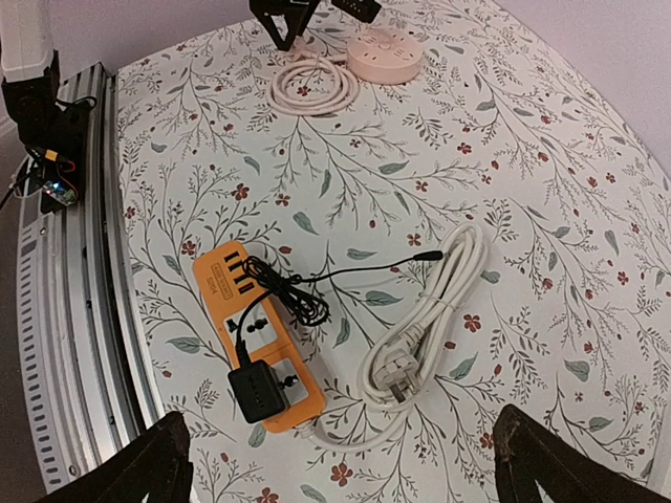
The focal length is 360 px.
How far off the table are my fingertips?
The drop is 188 millimetres.
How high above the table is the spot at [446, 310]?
Its height is 26 millimetres.
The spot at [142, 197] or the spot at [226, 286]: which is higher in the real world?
The spot at [226, 286] is higher.
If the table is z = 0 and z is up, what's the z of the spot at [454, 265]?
It's 21 millimetres up.
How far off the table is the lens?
It's 295 millimetres up.
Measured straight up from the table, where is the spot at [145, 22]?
It's 40 millimetres up.
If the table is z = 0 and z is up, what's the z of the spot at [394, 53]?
It's 29 millimetres up.
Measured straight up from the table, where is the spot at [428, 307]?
Its height is 21 millimetres.
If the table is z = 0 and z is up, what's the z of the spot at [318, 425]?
Its height is 0 millimetres.
